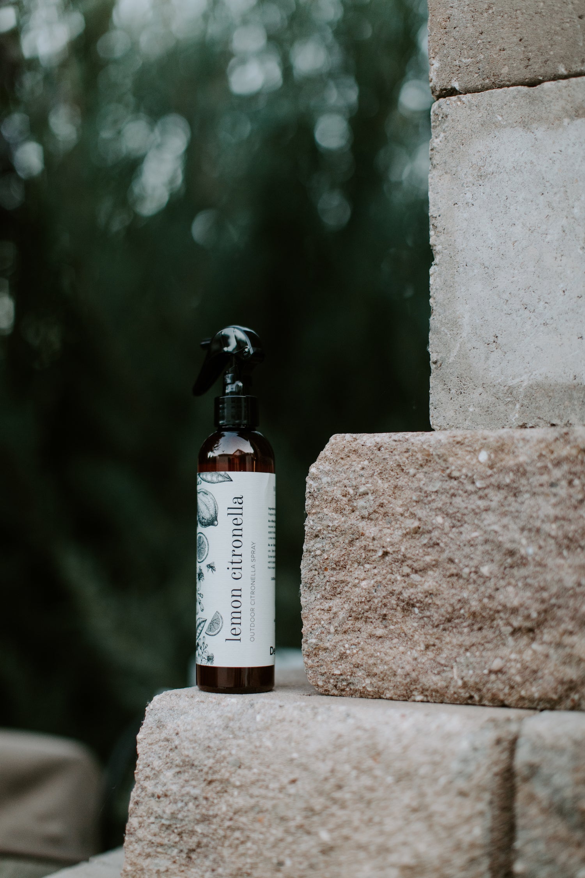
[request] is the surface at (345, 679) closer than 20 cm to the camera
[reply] no
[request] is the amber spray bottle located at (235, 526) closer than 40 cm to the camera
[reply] no
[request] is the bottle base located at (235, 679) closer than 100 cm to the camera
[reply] yes
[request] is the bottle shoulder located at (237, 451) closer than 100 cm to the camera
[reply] yes
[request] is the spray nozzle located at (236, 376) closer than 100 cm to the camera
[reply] yes
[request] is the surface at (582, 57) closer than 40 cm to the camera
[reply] no
